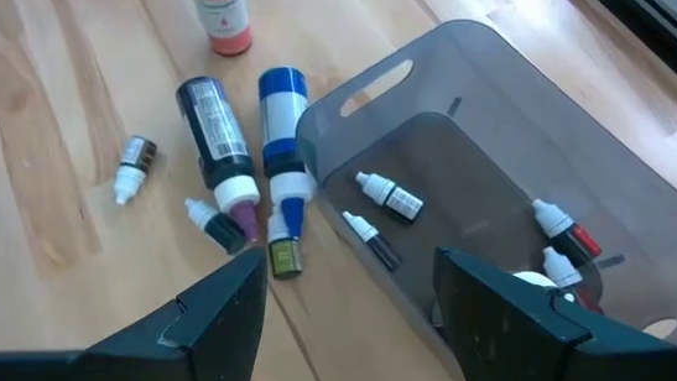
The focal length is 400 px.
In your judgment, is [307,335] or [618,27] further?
[618,27]

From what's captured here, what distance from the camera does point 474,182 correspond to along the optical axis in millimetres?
291

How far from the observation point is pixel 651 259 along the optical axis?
0.26 meters

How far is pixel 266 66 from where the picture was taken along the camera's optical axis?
0.33 meters

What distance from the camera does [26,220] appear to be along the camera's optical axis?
270mm

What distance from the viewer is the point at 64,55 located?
1.066 ft

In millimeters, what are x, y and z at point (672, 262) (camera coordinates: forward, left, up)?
(230, -186, -41)

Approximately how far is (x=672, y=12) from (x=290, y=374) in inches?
16.21

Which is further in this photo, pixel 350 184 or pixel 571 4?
pixel 571 4

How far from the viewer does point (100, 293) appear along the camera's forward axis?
0.25 meters

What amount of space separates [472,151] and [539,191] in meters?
0.05

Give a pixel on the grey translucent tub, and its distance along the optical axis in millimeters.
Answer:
(484, 165), 297 millimeters

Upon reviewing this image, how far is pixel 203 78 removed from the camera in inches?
11.03

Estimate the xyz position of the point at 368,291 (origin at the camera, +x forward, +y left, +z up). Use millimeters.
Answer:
(262, -19, -66)

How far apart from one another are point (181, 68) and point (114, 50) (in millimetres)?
62

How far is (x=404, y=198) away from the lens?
0.858 ft

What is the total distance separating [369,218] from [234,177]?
94 millimetres

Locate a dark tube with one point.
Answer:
(213, 116)

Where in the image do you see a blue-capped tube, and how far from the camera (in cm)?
(282,116), 27.0 cm

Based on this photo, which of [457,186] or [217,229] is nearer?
[217,229]
